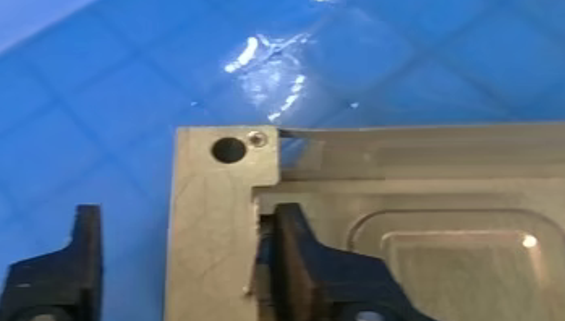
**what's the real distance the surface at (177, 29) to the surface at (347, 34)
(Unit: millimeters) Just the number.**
71

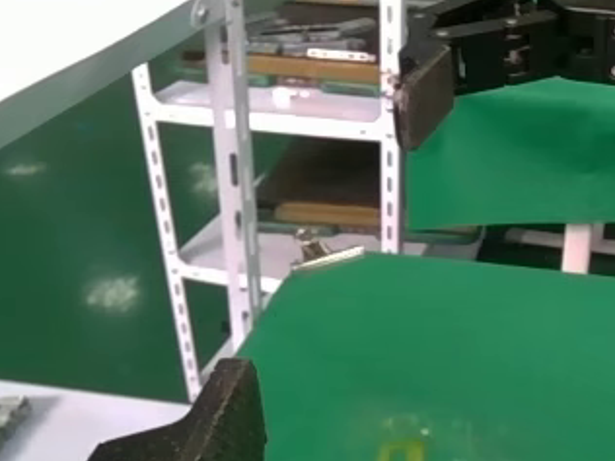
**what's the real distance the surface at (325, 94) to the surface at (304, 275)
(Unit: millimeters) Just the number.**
991

